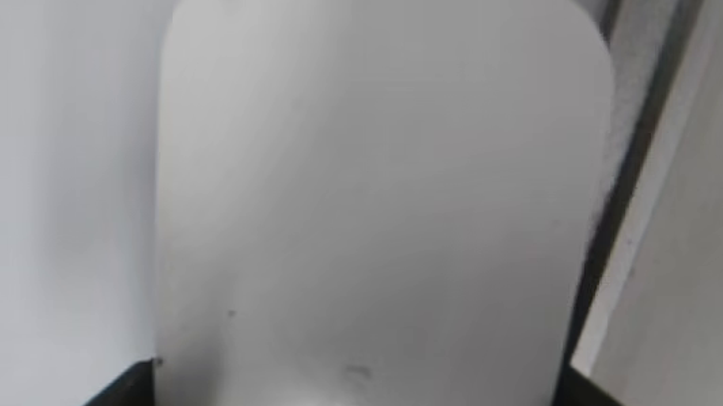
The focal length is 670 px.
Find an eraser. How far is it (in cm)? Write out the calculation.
Location: (367, 274)
Opposite edges: (158, 287), (576, 290)
Apparent size = sqrt((576 - 158)**2 + (290 - 287)**2) = 418 px
Physical size ~ 6.0 cm
Depth = focal length * physical size / apparent size = 670 * 6.0 / 418 = 9.6 cm
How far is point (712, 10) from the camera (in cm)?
12.4
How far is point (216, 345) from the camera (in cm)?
9.8
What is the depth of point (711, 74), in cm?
12.8
